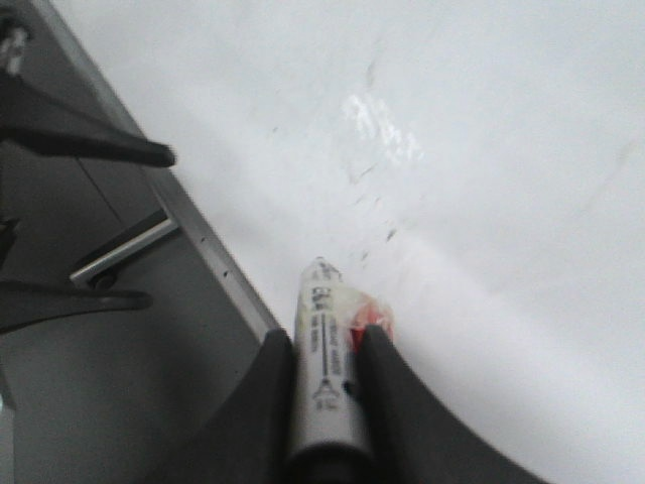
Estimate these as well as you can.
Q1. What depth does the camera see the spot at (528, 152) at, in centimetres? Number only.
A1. 21.8

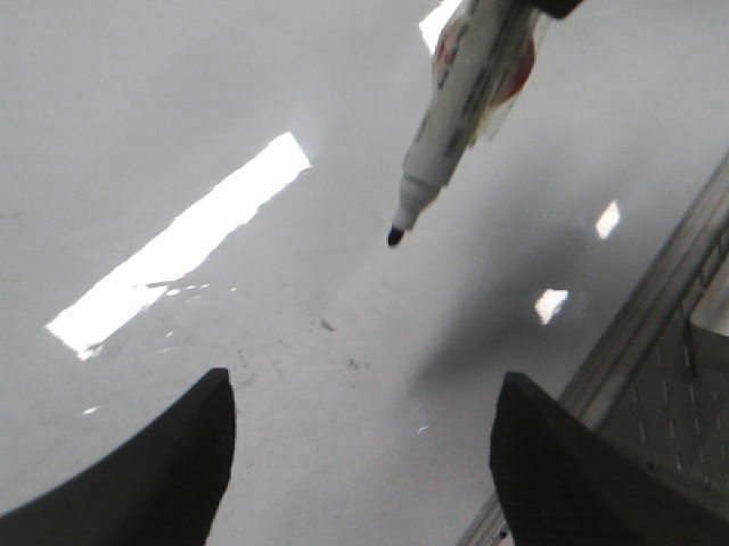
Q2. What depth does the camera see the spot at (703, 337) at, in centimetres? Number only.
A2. 45.1

